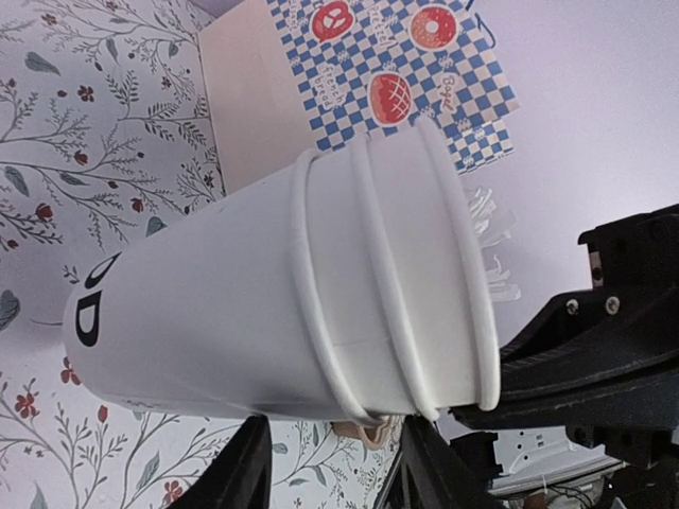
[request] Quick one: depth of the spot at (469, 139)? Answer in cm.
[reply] Somewhere near 35.4 centimeters.
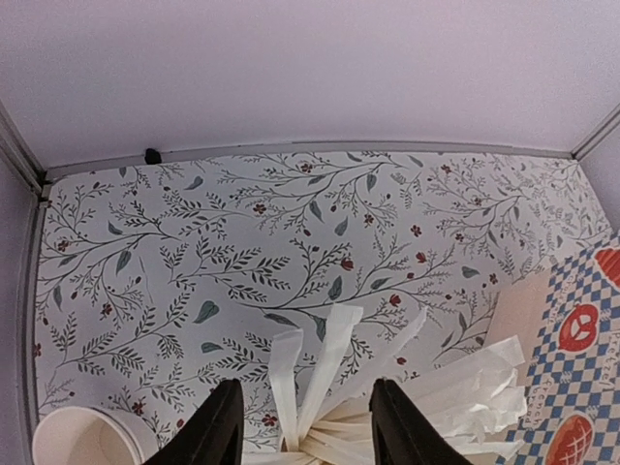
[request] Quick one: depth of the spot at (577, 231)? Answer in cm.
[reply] Somewhere near 52.4 centimeters.
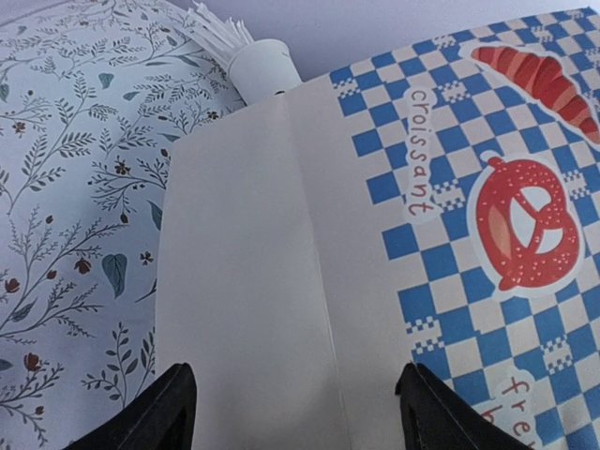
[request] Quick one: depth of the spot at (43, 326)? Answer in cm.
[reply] Somewhere near 15.3 centimeters.
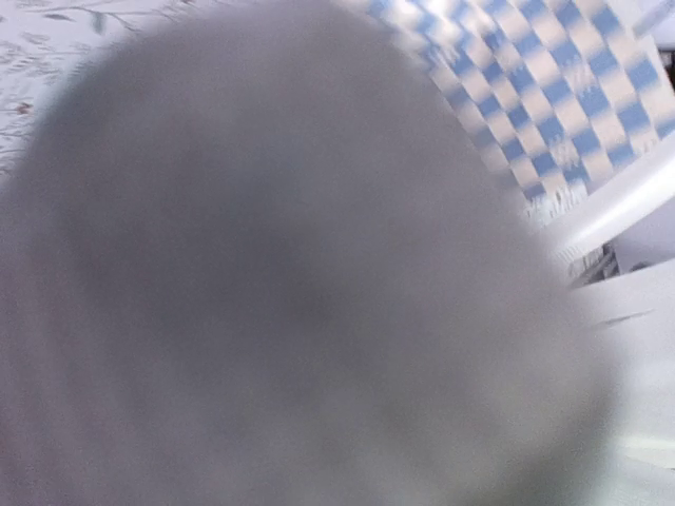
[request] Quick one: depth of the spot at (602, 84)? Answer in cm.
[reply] Somewhere near 54.0 centimeters.
